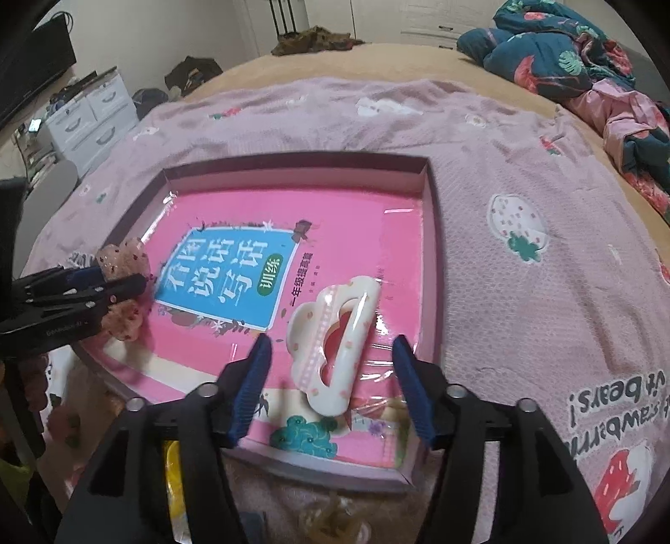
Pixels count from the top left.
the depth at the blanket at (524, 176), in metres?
0.204 m
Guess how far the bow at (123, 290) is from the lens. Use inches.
5.7 in
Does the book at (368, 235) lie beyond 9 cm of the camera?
yep
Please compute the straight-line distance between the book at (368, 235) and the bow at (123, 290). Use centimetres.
19.4 cm
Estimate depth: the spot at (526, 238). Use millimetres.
163 mm
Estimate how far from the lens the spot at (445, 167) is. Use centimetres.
22.3 cm
